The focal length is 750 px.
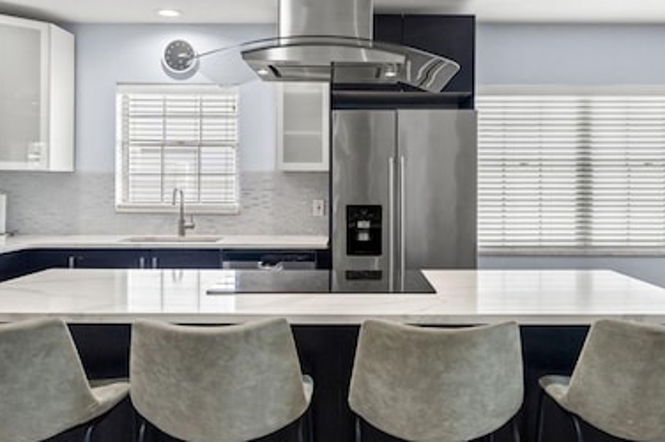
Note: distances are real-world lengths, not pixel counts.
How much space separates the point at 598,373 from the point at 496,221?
139 inches

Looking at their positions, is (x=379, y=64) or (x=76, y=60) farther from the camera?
(x=76, y=60)

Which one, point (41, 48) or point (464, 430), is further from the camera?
point (41, 48)

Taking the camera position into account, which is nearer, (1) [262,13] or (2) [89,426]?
(2) [89,426]

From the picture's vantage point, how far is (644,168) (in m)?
5.48

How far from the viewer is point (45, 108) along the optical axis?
5.22 m

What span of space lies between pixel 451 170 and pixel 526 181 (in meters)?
1.10

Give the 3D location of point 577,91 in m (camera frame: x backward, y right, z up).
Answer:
(-5.42, 1.80, 0.96)

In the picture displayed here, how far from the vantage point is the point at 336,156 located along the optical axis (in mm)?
4652

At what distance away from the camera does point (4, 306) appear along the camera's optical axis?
233 cm

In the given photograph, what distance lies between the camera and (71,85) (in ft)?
17.9

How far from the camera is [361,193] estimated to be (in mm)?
4658

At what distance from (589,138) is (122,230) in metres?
3.52

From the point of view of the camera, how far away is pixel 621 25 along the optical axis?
17.7ft

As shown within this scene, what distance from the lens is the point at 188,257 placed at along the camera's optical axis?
4854 millimetres

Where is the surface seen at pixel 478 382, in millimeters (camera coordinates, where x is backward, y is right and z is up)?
(-2030, 394, -434)

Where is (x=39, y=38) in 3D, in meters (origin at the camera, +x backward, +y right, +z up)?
(-5.13, -1.99, 1.25)

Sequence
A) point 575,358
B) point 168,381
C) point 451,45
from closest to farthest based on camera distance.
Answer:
point 168,381 < point 575,358 < point 451,45

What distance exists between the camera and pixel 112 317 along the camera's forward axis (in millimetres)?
2224

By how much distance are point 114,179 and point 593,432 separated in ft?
13.4

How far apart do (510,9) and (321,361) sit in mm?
3349

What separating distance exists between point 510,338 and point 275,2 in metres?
3.36

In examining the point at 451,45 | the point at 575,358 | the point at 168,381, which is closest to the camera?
the point at 168,381
